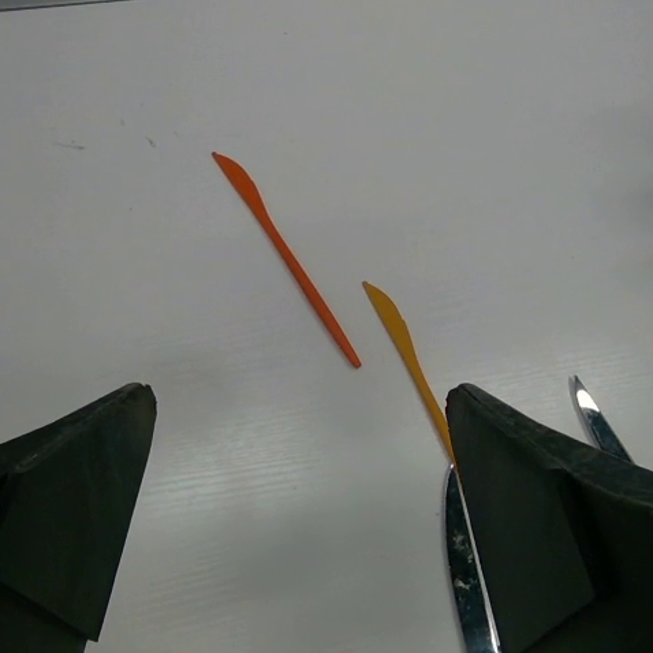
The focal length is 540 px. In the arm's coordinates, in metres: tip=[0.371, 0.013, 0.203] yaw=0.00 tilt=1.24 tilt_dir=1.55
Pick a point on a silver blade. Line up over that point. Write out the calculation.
Silver blade: pixel (592, 417)
Spot straight below the gripper: (297, 465)
Error right in the picture ≈ 0.193 m
Error up in the picture ≈ 0.030 m
Picture right, in the arm's axes = (cos(yaw), sin(yaw)) = (cos(0.00), sin(0.00)) = (1.000, 0.000)
Picture up, in the arm's axes = (-sin(yaw), cos(yaw)) = (0.000, 1.000)
Move = error right × picture right + error up × picture up = 0.193 × (1.000, 0.000) + 0.030 × (0.000, 1.000) = (0.193, 0.030) m
New position = tip + move = (0.371, 0.013) + (0.193, 0.030) = (0.564, 0.043) m
Distance to move = √(0.193² + 0.030²) = 0.195 m
Lined up already (within 0.02 m)? 0.195 ≥ 0.02, so no
